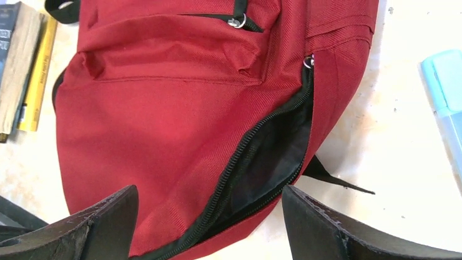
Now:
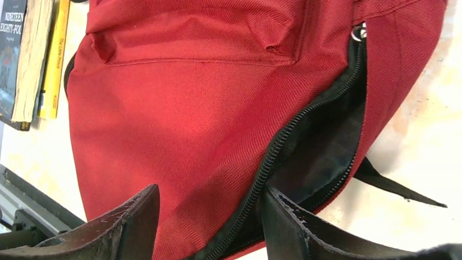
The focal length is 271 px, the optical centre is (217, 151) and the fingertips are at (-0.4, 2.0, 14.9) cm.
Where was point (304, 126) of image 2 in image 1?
[268, 132]
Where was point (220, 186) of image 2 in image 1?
[198, 182]
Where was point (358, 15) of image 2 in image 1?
[308, 49]
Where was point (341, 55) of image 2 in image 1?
[296, 78]
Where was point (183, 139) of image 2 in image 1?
[165, 145]
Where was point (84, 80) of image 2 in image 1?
[73, 93]
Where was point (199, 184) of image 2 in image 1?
[179, 182]
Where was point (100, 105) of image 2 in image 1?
[87, 116]
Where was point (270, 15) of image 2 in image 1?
[242, 45]
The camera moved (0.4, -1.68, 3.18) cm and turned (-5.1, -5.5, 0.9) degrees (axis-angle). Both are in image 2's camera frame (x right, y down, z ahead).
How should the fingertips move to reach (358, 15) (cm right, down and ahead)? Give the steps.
Same point in image 1: (308, 49)
Lens distortion: small
Corrected for the turn = (308, 49) rotated by (5.1, 5.5, -0.9) degrees = (340, 14)
Shift in x = 340 - 358 = -18 px
Pixels from centre = 340 - 217 = 123 px
Depth = (focal length * move right - pixels from centre * move ahead) / shift = (271 * 0.4 - 123 * 3.18) / (-18) = (108.4 - 391.14) / (-18) = -282.74 / (-18) = 15.7 cm
Right of the camera ~ 8.3 cm
Down from the camera ~ -8.0 cm
From the fingertips = (right, down, depth) - fingertips = (8.3, -8.0, 15.7) - (-0.4, 2.0, 14.9) = (8.7, -10.0, 0.8) cm
Between the fingers? no
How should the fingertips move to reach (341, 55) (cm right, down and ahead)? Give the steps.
Same point in image 1: (296, 78)
Lens distortion: small, but there's too little parallax to triangulate reliably
Estimated depth ~ 15.6 cm
Right of the camera = (x - centre x) * depth / focal length = (341 - 217) * 15.6 / 271 = 7.1 cm
Down from the camera = (y - centre y) * depth / focal length = (55 - 151) * 15.6 / 271 = -5.5 cm
From the fingertips = (right, down, depth) - fingertips = (7.1, -5.5, 15.6) - (-0.4, 2.0, 14.9) = (7.5, -7.5, 0.7) cm
Between the fingers? no
